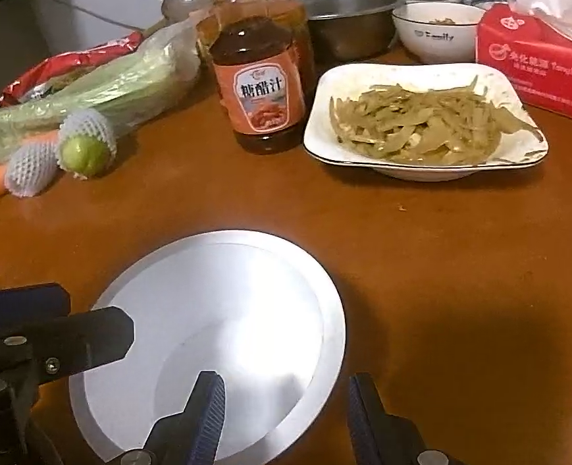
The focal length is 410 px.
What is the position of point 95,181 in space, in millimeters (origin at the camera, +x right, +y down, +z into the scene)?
(-178, -51, 352)

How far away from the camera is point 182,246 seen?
0.172 meters

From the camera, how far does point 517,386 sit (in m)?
0.150

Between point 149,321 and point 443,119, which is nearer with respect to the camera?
point 149,321

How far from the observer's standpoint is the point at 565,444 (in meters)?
0.124

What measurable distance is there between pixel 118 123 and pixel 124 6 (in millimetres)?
1052

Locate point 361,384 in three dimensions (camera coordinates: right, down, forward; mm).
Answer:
(21, 42, 107)

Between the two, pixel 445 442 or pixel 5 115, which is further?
pixel 5 115

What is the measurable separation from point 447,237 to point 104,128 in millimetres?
298

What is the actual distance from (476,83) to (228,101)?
0.202 meters

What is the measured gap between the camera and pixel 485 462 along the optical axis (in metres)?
0.130

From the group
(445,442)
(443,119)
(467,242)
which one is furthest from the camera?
(443,119)

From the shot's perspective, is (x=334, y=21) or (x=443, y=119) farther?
(x=334, y=21)

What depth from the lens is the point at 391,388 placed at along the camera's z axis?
0.537 ft

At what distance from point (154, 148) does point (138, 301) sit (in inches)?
9.37

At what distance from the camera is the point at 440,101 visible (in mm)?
286

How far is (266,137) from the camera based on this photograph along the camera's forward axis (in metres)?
0.302

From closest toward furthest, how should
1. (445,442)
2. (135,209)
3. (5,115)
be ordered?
1. (445,442)
2. (135,209)
3. (5,115)

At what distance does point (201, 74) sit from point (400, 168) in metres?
0.328

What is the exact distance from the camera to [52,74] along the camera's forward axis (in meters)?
0.415

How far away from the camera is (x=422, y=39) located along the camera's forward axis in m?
0.356

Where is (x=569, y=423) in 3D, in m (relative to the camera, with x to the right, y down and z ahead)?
(0.123, 0.078, 0.130)

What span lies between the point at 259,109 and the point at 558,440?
0.891 feet
